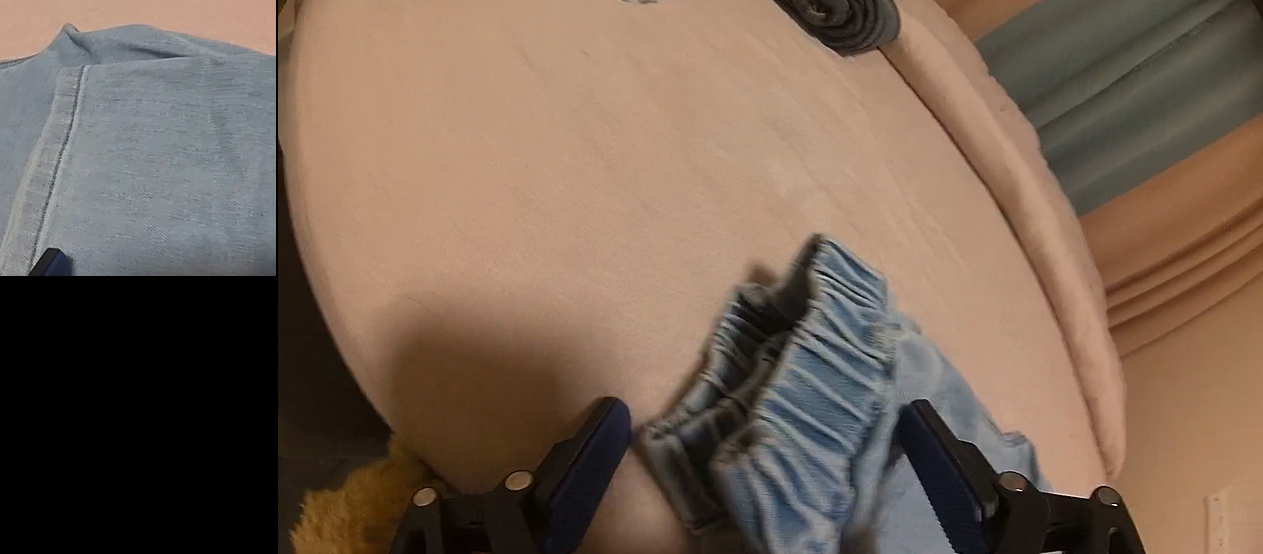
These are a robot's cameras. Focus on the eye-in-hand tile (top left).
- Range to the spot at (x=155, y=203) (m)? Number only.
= 0.128
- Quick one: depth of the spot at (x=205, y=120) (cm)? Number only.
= 14.4
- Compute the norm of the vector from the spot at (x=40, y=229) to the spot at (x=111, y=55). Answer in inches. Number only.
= 3.9
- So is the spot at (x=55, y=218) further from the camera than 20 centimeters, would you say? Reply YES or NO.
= NO
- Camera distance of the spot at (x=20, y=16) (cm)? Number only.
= 27.8
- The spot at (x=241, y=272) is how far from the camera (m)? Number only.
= 0.105
